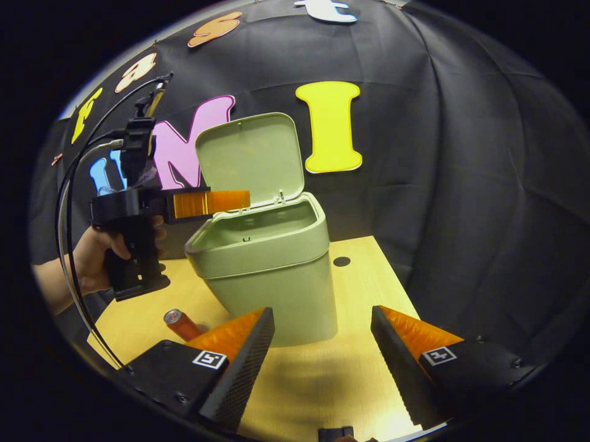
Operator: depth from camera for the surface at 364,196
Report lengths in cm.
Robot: Roughly 60.2cm
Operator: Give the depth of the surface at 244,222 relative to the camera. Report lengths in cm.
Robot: Roughly 43.5cm
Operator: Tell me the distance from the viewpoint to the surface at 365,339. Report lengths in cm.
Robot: Roughly 32.6cm
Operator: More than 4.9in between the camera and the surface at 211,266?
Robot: Yes
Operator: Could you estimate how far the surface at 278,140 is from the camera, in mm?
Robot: Roughly 341mm
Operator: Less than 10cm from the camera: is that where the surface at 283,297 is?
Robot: No
